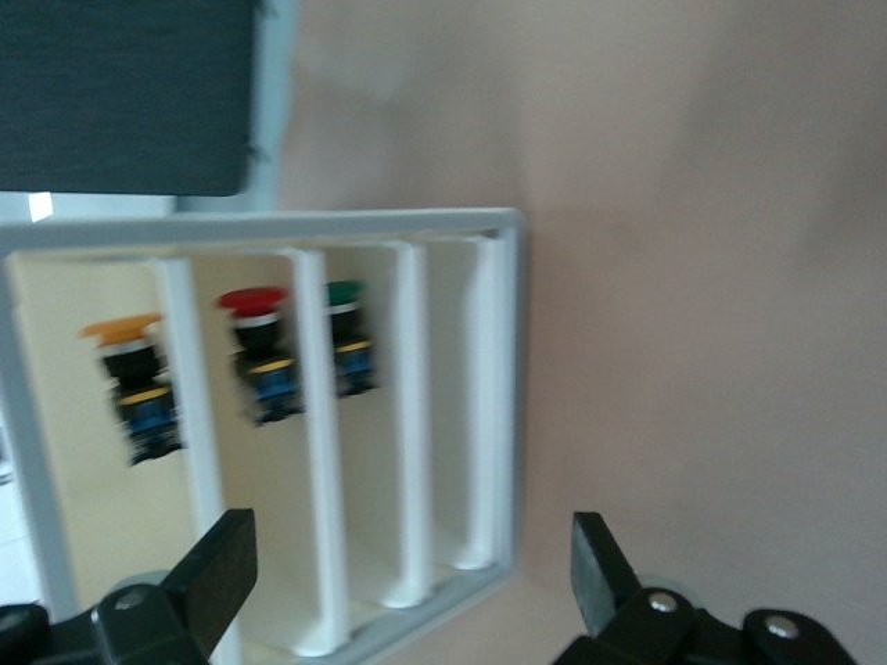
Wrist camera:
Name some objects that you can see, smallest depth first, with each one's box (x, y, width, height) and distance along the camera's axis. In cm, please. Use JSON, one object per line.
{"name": "toy figure", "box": [80, 313, 102, 153], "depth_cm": 28.4}
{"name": "toy figure", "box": [218, 287, 86, 138], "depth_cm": 31.4}
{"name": "toy figure", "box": [327, 281, 49, 115], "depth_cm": 37.3}

